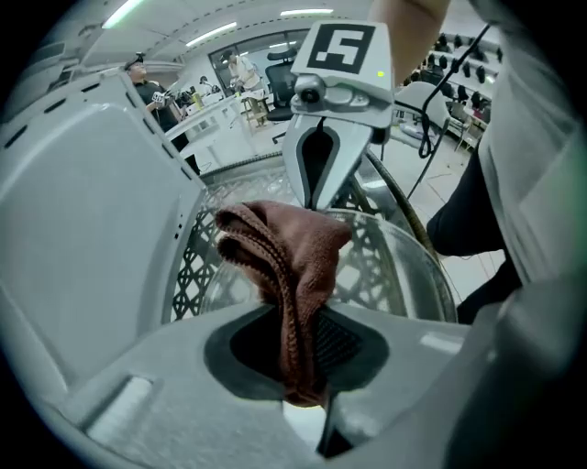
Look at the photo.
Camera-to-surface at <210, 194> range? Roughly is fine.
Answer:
Somewhere near 265 mm.
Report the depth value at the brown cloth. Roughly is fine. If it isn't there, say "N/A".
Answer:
I'd say 95 mm.
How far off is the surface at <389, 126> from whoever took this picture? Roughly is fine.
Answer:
The camera is 97 mm from the surface at <389, 126>.
